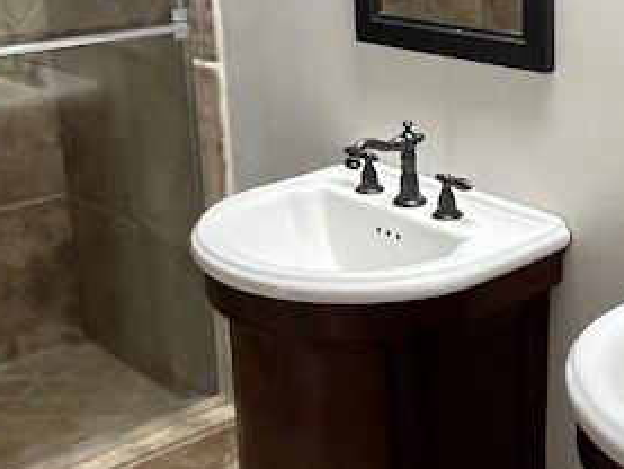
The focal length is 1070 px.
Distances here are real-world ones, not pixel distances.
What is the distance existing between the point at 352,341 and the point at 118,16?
1.27 metres

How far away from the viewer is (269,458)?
177cm

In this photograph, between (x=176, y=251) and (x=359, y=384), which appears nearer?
(x=359, y=384)

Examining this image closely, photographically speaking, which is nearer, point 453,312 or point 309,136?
point 453,312

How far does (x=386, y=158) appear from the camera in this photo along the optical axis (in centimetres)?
206

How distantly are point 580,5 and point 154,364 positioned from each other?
1589mm

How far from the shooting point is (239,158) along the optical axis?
2.48m

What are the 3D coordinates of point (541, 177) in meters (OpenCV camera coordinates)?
(0.38, -0.10, 1.75)

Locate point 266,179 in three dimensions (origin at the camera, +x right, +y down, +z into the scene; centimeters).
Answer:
(-10, -12, 241)

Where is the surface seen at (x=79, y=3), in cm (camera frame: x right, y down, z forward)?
(-53, -54, 258)

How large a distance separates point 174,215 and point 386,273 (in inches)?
46.7

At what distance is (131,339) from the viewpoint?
2.85 m

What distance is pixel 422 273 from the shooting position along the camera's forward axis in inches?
60.7

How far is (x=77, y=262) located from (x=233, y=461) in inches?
27.7

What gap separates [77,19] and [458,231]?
49.3 inches

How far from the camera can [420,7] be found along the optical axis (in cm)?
188

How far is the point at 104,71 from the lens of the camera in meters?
2.61

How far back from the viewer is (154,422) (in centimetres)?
263

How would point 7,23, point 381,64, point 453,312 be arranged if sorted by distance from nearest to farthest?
point 453,312 → point 381,64 → point 7,23

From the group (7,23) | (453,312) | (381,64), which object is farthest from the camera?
(7,23)

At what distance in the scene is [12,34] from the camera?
2.58 metres

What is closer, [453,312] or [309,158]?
[453,312]

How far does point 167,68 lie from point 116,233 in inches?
20.8
